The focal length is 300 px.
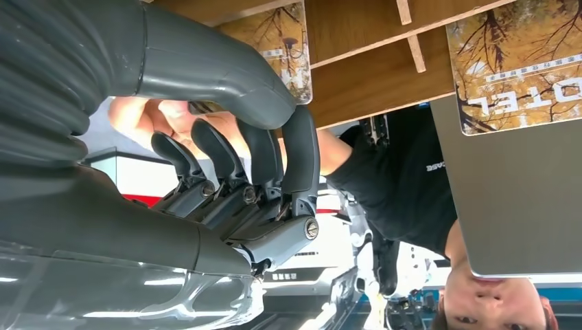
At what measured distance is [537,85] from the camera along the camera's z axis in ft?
0.372

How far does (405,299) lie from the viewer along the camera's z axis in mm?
1842

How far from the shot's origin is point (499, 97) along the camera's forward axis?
4.69 inches
